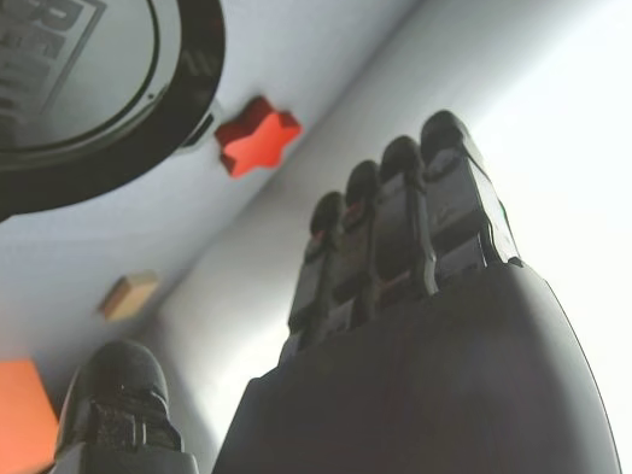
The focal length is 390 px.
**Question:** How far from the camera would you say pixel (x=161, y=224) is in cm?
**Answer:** 29.6 centimetres.

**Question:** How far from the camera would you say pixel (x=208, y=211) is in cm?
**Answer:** 31.7 centimetres.

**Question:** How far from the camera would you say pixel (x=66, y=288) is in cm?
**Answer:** 29.7 centimetres.

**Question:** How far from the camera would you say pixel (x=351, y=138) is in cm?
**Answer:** 29.8 centimetres.

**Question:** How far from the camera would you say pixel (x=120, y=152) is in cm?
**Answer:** 20.7 centimetres.

